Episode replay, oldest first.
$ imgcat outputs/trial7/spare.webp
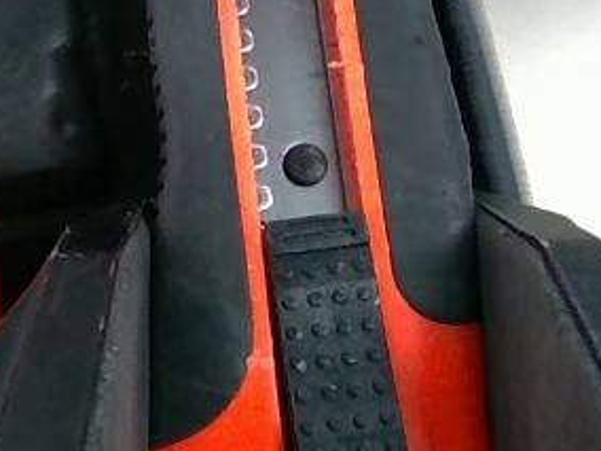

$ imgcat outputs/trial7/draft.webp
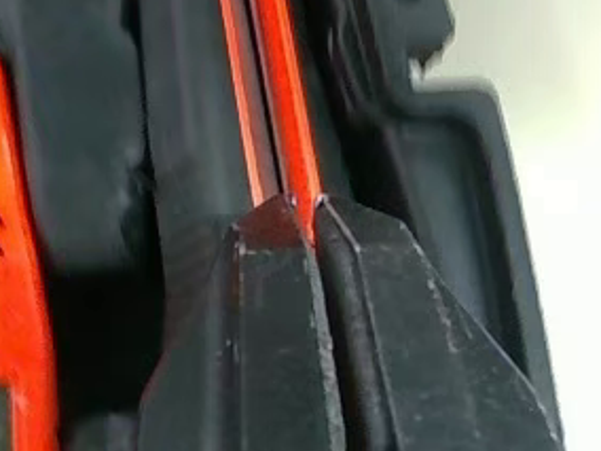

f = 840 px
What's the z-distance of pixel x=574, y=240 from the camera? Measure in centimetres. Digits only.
15.5
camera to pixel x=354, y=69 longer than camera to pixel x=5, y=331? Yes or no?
Yes.
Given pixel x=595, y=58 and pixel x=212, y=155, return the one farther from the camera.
pixel x=595, y=58
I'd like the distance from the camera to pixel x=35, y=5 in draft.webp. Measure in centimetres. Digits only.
12.9
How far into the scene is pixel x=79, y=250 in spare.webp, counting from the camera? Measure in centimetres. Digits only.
8.8
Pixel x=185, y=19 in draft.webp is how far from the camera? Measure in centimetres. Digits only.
12.8
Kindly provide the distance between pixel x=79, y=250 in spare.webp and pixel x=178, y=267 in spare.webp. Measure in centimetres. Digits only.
1.2
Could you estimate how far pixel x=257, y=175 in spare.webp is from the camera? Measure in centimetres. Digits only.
10.0
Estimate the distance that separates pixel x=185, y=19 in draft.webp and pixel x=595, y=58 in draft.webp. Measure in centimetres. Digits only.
8.7
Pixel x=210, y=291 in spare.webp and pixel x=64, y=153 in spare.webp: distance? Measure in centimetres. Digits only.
2.9
